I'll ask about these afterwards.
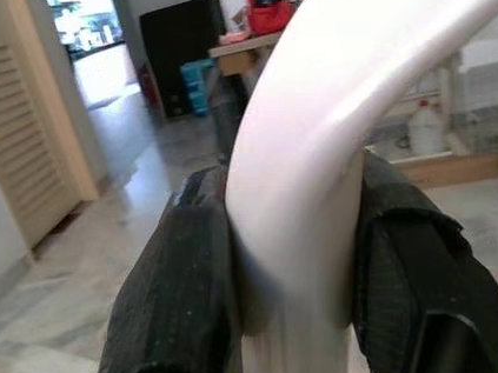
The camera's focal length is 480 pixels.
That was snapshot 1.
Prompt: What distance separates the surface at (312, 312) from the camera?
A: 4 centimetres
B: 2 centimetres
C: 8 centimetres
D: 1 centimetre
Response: C

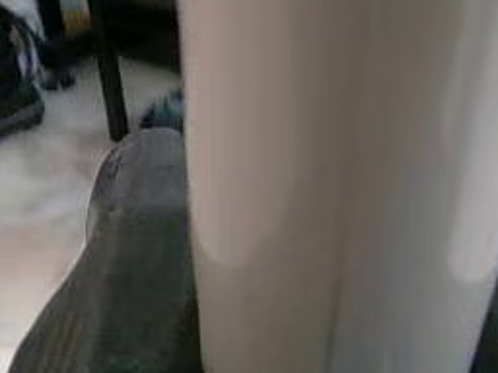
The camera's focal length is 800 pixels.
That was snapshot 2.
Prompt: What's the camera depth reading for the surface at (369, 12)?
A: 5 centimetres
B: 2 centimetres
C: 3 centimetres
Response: A

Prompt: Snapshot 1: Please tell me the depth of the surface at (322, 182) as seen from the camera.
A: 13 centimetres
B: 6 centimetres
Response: B

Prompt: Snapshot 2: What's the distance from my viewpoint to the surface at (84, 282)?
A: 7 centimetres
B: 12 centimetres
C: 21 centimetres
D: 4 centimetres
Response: A

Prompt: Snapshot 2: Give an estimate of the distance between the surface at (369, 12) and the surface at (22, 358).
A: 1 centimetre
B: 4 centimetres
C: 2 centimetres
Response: B

